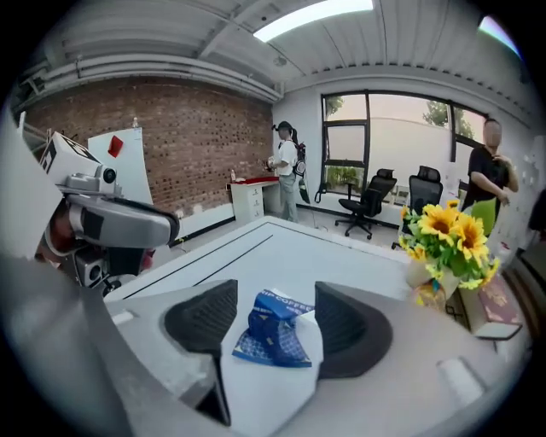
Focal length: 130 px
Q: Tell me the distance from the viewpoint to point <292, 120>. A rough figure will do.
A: About 245 cm.
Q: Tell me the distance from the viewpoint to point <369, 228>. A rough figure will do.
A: About 190 cm.
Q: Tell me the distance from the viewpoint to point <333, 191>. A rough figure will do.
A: About 275 cm.
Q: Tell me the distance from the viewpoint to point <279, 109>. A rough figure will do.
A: About 249 cm.
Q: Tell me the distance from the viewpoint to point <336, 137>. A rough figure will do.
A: About 228 cm.
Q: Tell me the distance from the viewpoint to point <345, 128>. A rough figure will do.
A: About 210 cm.
